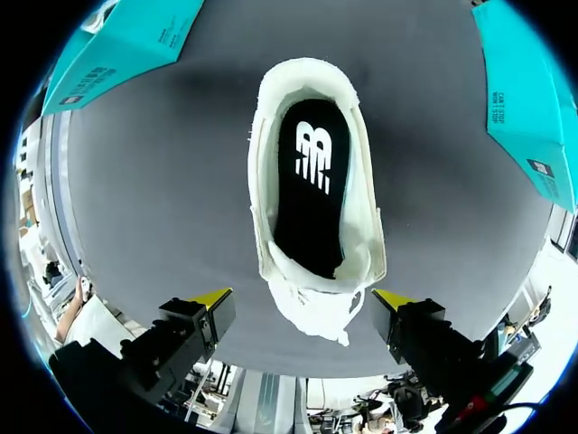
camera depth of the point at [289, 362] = 35.8 centimetres
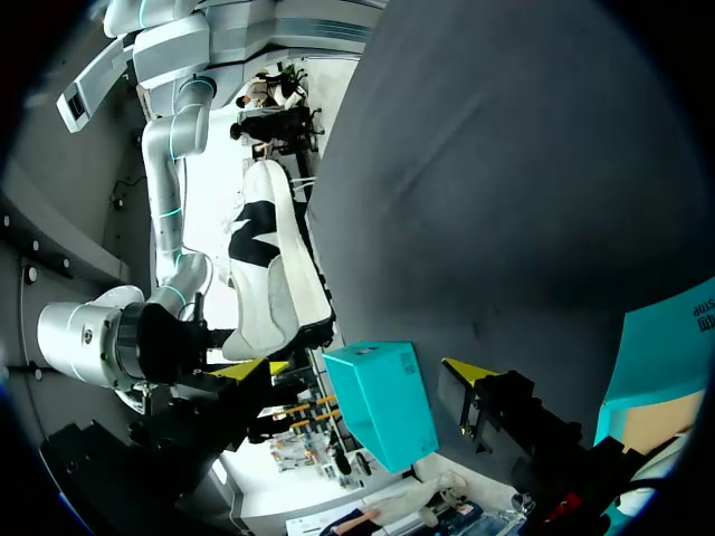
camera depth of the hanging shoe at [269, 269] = 21.3 centimetres
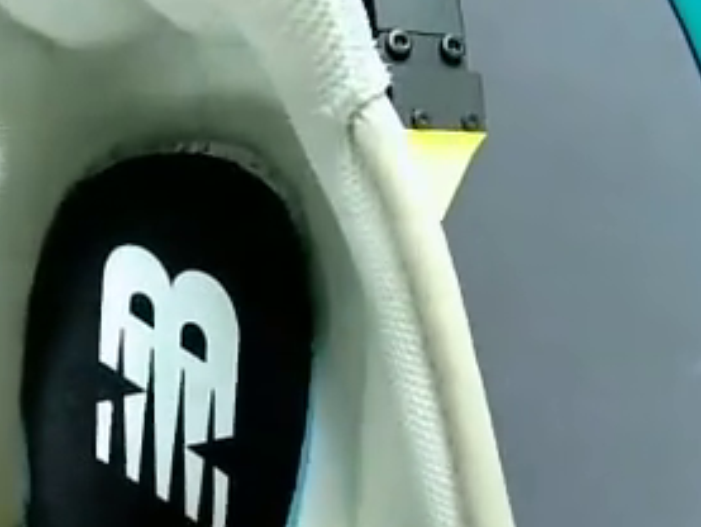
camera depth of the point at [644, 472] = 14.2 centimetres
